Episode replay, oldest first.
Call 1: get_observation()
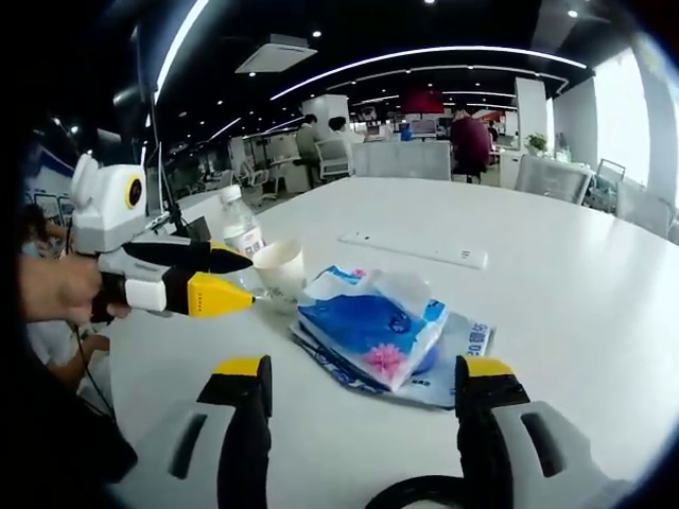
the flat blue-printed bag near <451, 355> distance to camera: 196mm
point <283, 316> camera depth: 295mm
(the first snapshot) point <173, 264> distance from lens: 167mm
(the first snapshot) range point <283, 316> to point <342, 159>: 2828mm
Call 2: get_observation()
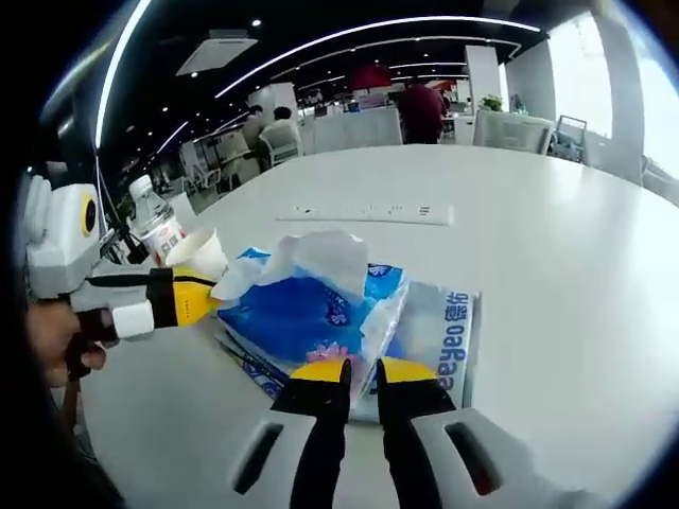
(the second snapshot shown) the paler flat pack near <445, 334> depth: 136mm
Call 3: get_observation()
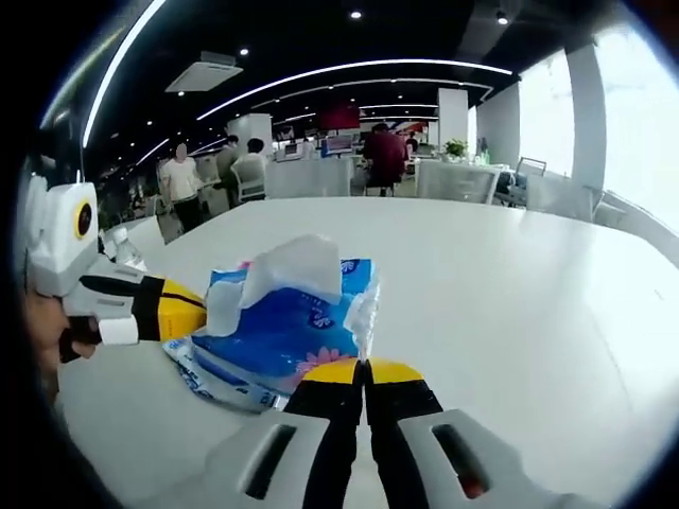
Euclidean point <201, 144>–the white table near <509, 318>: 6895mm
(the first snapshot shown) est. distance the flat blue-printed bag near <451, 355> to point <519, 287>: 174mm
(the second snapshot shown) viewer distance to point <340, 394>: 75mm
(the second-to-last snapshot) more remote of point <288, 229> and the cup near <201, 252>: point <288, 229>
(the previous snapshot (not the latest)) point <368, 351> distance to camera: 118mm
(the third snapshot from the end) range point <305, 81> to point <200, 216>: 4032mm
